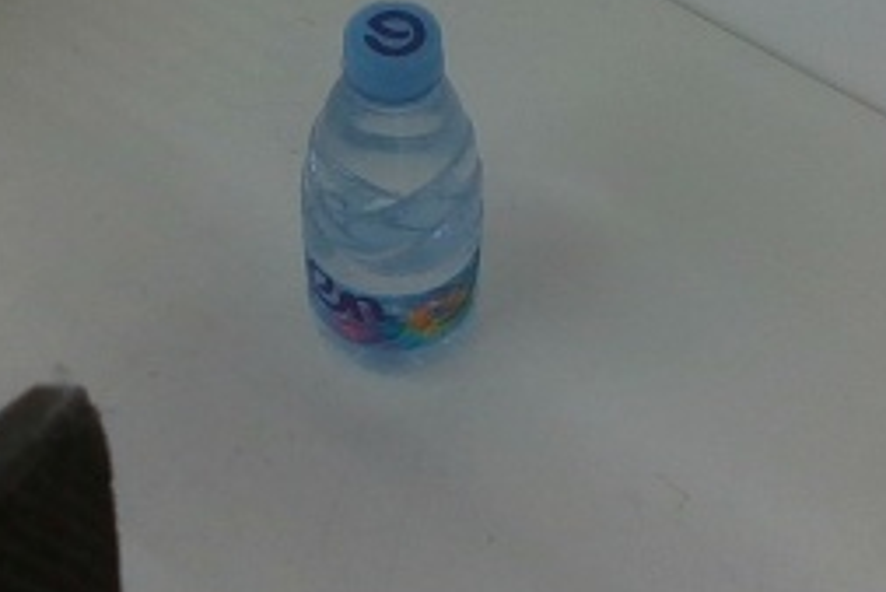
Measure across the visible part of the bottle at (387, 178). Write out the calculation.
Actual size ≈ 5.9 cm
Edge pixels: (306, 178), (481, 178)
Size in pixels = 481 - 306 = 175 px
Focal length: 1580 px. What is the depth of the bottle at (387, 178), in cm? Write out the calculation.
Distance from the camera = focal length × actual size / size in pixels = 1580 × 5.9 / 175 = 53.3 cm
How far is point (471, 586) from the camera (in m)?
0.552
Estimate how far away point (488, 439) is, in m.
0.591
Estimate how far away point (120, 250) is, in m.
0.633
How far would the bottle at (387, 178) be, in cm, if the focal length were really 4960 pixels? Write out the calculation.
Distance from the camera = focal length × actual size / size in pixels = 4960 × 5.9 / 175 = 167.2 cm
